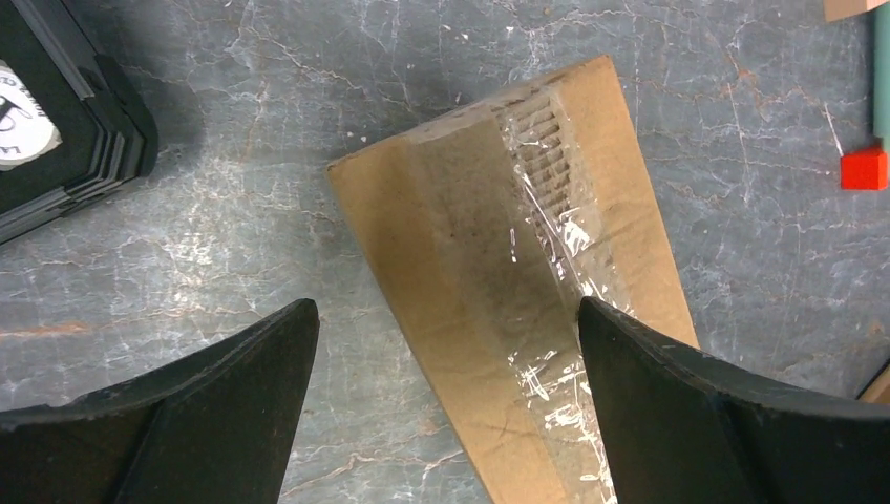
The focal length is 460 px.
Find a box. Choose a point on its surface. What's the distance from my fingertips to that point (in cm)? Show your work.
Where the fingertips would meet: at (446, 310), depth ≈ 14.9 cm
Box: at (499, 205), depth ≈ 14.0 cm
Forward = object depth - fingertip depth = 14.0 - 14.9 = -0.9 cm
Right of the fingertips ≈ 1.6 cm
Down from the fingertips ≈ -3.3 cm
Straight-line distance = √(forward² + right² + down²) = √((-0.9)² + 1.6² + (-3.3)²) = 3.8 cm
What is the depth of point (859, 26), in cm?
31.6
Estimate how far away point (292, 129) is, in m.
0.227
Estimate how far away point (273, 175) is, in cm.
22.8
